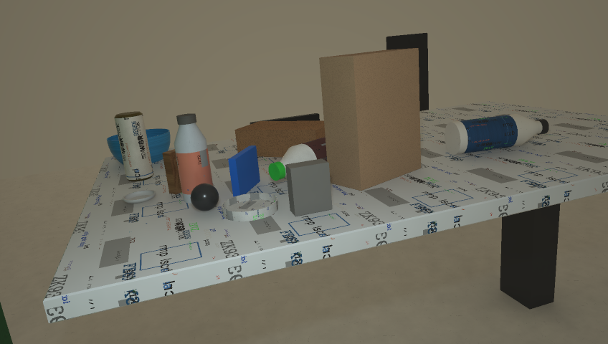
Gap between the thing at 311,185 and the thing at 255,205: 2 cm
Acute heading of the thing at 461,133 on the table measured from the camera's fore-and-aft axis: 81°
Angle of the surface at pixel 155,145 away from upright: 11°
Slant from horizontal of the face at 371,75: 90°
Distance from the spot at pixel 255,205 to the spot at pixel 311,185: 11 cm
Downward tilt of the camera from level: 16°
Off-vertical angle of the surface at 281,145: 0°
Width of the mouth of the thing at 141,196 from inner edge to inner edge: 5 cm
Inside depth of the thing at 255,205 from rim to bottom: 1 cm
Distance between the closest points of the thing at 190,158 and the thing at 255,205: 6 cm
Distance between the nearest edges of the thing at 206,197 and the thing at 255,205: 1 cm
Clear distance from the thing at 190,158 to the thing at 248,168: 4 cm
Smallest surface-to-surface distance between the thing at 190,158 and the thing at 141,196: 5 cm
